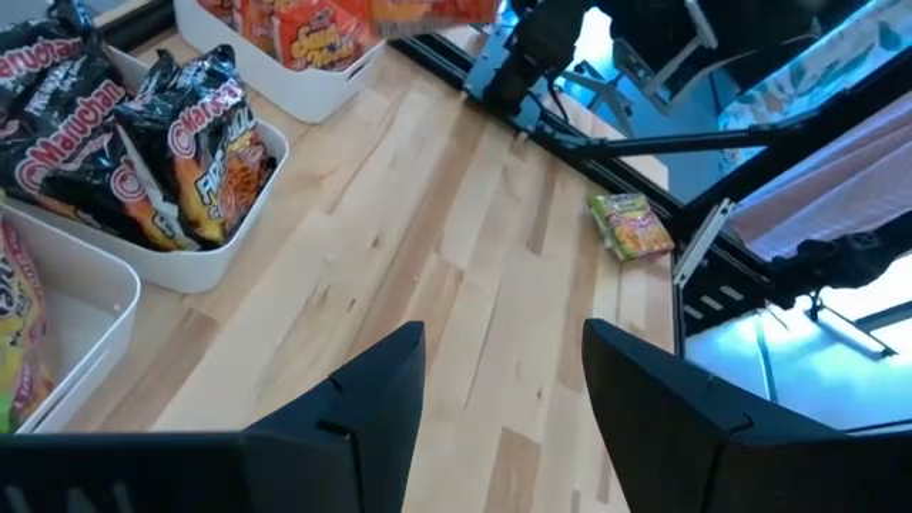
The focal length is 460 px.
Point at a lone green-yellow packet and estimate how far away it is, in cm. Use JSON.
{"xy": [631, 225], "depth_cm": 67.3}
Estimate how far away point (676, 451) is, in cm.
6.8
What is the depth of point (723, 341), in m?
2.440
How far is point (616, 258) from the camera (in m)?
0.684
